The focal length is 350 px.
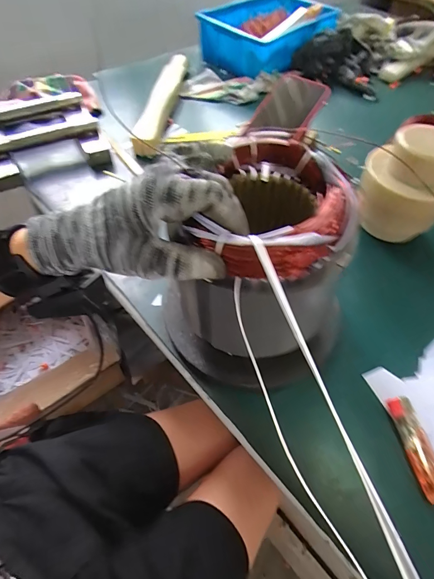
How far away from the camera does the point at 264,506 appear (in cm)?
49.2

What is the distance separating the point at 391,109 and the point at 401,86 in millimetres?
74

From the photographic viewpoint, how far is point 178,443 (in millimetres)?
514

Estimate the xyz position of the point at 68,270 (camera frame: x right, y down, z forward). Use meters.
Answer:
(-0.110, -0.014, 0.260)

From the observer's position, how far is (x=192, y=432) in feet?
1.716

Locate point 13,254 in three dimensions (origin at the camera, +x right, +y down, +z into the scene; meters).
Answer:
(-0.145, -0.025, 0.253)

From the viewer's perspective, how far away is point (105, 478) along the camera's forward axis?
0.443 metres

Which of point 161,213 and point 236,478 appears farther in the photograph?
point 236,478

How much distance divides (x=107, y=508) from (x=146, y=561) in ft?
0.242

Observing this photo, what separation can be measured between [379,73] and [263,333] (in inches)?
31.02

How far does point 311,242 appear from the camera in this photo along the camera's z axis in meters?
0.238

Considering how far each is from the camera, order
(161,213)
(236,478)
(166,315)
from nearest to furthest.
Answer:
(161,213) → (166,315) → (236,478)

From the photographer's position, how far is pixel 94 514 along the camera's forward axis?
41.3cm

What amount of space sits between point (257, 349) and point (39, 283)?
0.624ft

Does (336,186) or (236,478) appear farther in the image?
(236,478)

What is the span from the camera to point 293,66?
0.807 metres

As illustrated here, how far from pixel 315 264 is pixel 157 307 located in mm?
210

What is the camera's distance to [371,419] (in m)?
0.332

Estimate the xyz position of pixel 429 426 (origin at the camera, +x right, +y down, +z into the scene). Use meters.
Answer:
(0.200, 0.130, 0.324)

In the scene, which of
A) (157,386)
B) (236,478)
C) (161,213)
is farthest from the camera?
(157,386)

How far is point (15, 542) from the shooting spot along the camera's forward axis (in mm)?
342

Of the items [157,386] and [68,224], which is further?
[157,386]

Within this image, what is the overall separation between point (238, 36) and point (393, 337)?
2.309ft
